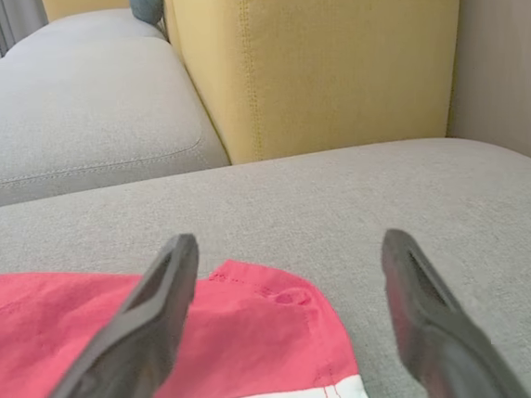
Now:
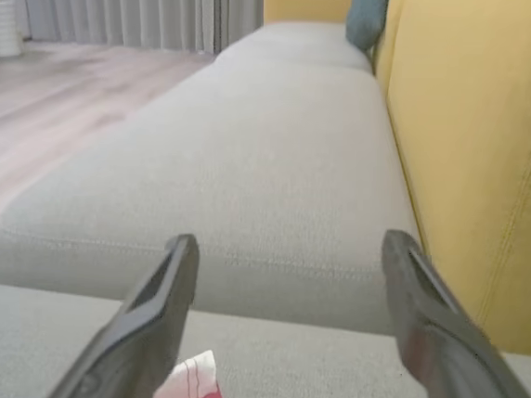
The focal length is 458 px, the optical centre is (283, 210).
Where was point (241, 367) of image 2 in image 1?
[63, 201]
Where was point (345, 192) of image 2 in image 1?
[142, 110]
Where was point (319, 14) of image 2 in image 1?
[104, 2]
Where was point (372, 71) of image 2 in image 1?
[165, 38]
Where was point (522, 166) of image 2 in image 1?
[239, 27]
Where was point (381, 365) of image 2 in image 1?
[171, 176]
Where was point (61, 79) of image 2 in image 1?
out of view
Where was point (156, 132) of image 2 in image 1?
out of view
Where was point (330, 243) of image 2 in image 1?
[133, 141]
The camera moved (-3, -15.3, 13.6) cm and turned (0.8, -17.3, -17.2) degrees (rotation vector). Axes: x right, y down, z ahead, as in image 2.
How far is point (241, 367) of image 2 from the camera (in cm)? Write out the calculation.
Match in image 1: (63, 201)
Lens distortion: small
Without the rotation = (63, 201) rotated by (-0.8, 17.3, 17.2) degrees = (224, 168)
Disparity in y = 168 - 367 = -199 px
Pixels from centre = 168 - 210 = -42 px
Depth = (focal length · move down - pixels from centre · move ahead) / disparity = (458 · (-15.3) - (-42) · 13.6) / (-199) = (-7007.4 - (-571.2)) / (-199) = -6436.2 / (-199) = 32.3 cm
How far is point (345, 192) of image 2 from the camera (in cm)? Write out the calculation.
Match in image 1: (142, 110)
Lens distortion: small
Without the rotation = (142, 110) rotated by (-0.8, 17.3, 17.2) degrees = (316, 104)
Disparity in y = 104 - 192 = -88 px
Pixels from centre = 104 - 210 = -106 px
Depth = (focal length · move down - pixels from centre · move ahead) / disparity = (458 · (-15.3) - (-106) · 13.6) / (-88) = (-7007.4 - (-1441.6)) / (-88) = -5565.8 / (-88) = 63.2 cm
